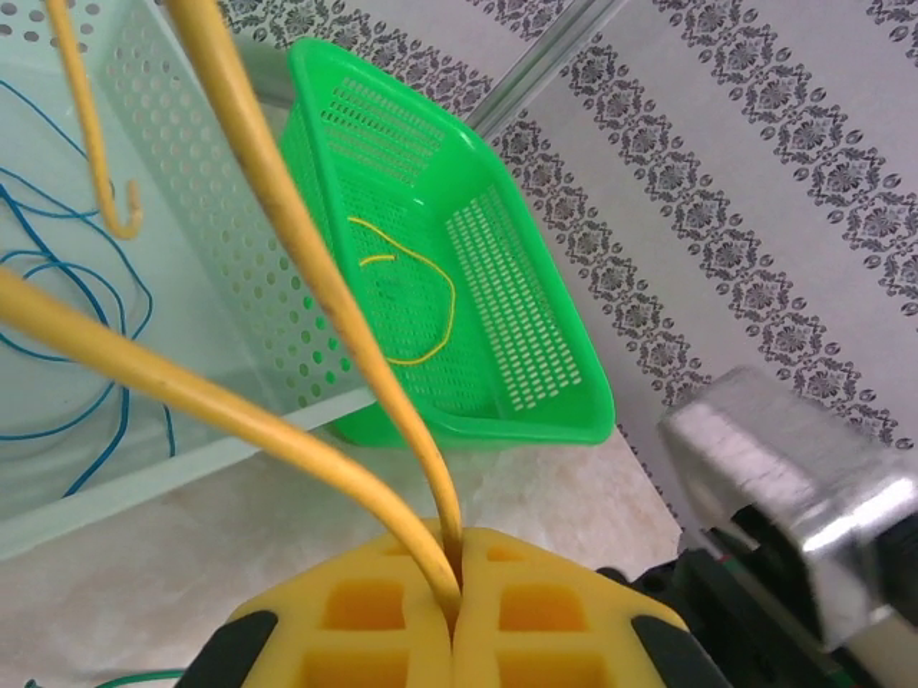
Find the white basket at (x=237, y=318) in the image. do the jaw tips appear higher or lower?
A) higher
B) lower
B
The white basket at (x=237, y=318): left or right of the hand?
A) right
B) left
B
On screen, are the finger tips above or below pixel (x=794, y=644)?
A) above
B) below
A
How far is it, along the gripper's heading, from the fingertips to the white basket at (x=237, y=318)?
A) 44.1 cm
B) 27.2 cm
B
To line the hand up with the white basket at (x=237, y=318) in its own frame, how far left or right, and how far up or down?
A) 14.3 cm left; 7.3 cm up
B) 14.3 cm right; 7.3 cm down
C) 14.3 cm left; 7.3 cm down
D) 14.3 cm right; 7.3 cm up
C
